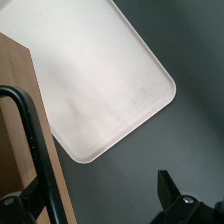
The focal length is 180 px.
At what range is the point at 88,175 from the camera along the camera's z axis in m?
0.401

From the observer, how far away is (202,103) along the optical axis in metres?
0.372

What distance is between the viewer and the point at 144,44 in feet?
1.199

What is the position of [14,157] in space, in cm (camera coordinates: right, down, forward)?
(-8.2, 3.9, 15.1)

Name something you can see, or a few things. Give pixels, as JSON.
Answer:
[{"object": "black wire handle", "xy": [33, 140]}]

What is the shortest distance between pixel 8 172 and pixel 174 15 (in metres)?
0.387

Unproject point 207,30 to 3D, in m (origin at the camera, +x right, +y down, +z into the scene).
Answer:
(0.192, -0.165, 0.358)

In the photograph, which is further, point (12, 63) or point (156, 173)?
point (156, 173)

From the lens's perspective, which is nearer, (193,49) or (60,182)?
(60,182)

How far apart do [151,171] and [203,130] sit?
14.1 cm

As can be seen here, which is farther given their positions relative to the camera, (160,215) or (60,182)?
(60,182)

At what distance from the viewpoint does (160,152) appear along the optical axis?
1.270ft

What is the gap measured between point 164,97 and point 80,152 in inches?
8.51

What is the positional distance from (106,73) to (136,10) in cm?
14.0

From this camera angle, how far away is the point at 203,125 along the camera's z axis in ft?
1.234

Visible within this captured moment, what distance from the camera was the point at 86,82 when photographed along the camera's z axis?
0.382 metres

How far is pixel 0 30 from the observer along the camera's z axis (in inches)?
15.09

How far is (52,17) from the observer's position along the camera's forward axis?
14.75 inches
